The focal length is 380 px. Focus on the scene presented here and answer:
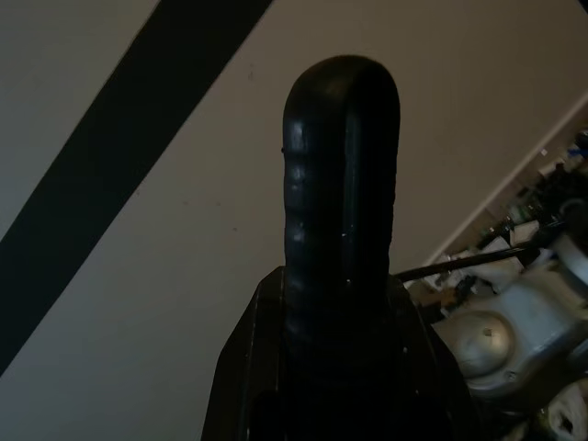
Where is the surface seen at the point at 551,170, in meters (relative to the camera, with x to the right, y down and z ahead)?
(0.758, -0.150, 1.106)

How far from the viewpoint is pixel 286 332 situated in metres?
0.071

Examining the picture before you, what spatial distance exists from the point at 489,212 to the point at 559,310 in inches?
38.95

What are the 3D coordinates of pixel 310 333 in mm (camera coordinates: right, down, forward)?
(2, 21, 68)

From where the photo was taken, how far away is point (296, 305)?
0.069 m

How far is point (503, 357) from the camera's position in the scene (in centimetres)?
23.7

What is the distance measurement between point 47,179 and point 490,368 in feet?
3.447

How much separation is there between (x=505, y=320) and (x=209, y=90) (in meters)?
0.850

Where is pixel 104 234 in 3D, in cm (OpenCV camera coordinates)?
(-52.4, 3.8, 101.7)

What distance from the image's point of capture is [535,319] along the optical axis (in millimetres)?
266

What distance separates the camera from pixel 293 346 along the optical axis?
69 mm

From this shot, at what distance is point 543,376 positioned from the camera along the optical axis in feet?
0.928

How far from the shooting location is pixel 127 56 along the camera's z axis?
2.848 ft

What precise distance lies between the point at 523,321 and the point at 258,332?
272 mm

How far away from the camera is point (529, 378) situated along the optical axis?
246 mm

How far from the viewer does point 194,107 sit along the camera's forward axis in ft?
3.037

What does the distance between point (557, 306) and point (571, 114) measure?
1.082m

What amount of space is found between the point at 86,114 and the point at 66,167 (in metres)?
0.148
